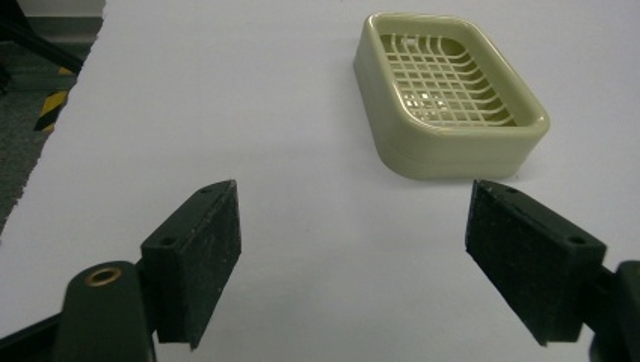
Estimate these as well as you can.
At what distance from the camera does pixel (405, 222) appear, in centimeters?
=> 16.1 cm
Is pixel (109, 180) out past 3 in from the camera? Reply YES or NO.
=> YES
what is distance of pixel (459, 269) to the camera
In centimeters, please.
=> 14.8 cm
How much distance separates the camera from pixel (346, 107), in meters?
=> 0.210 m
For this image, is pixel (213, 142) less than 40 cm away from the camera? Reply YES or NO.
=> YES
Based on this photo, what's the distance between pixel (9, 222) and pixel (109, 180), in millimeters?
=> 41 mm
